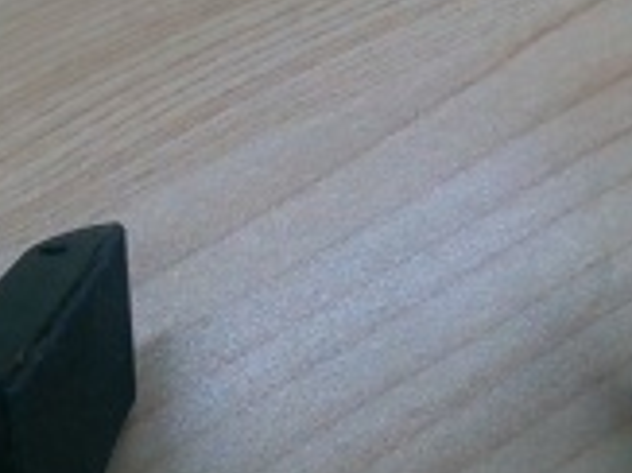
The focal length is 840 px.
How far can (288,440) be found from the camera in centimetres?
10.4

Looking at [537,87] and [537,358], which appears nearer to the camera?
[537,358]

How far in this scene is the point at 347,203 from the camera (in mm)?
121

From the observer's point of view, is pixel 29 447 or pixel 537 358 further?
pixel 537 358

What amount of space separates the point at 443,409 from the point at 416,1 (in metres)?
0.070

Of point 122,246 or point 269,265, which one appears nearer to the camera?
point 122,246

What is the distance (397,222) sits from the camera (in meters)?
0.120

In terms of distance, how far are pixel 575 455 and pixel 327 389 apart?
3.2cm

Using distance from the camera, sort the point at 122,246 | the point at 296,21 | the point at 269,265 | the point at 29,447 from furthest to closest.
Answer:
the point at 296,21 > the point at 269,265 > the point at 122,246 > the point at 29,447

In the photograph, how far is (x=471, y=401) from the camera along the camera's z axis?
107mm

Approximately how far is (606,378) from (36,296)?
0.072 meters

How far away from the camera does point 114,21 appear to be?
0.452 feet

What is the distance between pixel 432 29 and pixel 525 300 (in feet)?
0.163

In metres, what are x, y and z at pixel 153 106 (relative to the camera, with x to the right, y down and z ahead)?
(-0.025, -0.020, 0.129)

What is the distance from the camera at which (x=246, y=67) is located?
13.3 cm

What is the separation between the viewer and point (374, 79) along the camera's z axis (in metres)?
0.133

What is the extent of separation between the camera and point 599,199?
0.401 feet

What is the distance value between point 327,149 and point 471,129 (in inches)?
0.87

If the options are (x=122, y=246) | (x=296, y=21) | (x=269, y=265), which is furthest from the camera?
(x=296, y=21)

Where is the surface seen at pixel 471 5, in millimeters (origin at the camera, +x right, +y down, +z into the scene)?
(26, -38, 141)

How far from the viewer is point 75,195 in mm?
121

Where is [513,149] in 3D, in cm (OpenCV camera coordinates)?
(3.0, -1.3, 12.7)
